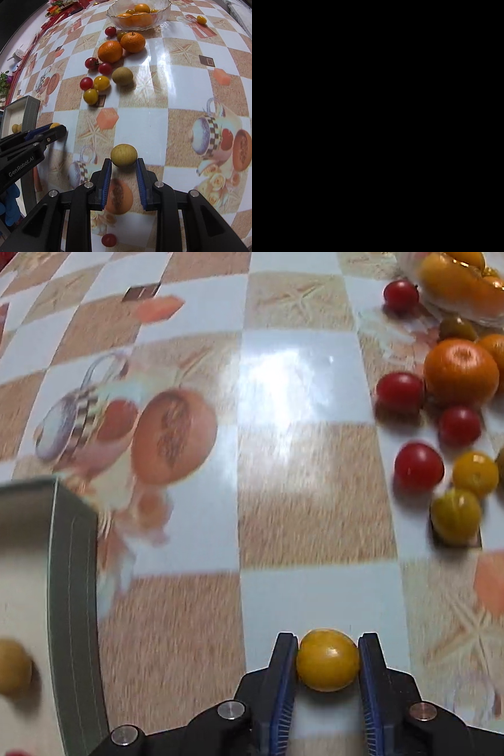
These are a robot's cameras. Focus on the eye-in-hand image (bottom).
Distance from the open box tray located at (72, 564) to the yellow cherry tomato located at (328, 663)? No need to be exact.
about 10 centimeters

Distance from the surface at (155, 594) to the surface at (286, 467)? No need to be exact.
about 8 centimeters

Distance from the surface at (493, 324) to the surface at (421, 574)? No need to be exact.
about 18 centimeters

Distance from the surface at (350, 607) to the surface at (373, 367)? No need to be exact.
about 12 centimeters

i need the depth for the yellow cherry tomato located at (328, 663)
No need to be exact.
about 10 centimeters

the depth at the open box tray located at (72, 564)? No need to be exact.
about 12 centimeters

